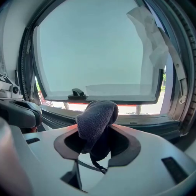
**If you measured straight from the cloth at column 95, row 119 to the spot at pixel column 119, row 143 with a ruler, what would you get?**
~52 mm.

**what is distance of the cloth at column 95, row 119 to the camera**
~66 mm.

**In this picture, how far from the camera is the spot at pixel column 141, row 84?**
~211 mm.

